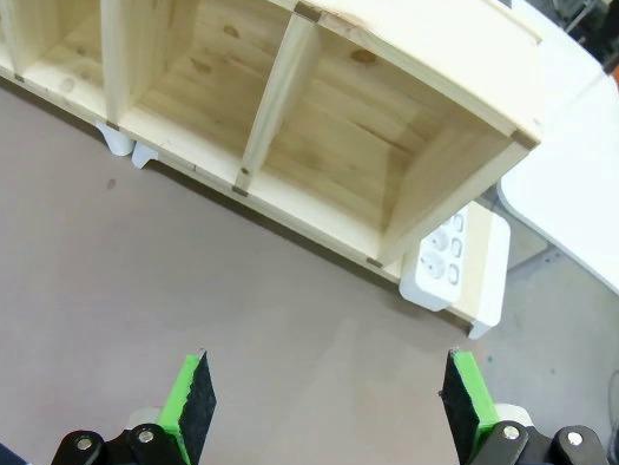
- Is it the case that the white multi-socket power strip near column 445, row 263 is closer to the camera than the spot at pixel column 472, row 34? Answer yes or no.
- no
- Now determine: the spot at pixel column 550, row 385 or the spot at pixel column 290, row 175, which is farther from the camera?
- The spot at pixel column 550, row 385 is the more distant one.
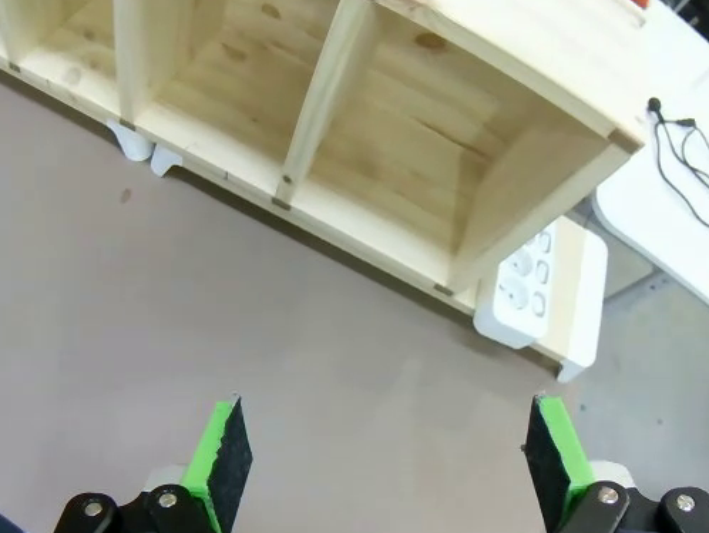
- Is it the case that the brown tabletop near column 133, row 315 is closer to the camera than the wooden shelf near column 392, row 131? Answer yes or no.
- yes
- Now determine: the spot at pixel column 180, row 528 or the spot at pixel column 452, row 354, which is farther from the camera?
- The spot at pixel column 452, row 354 is the more distant one.
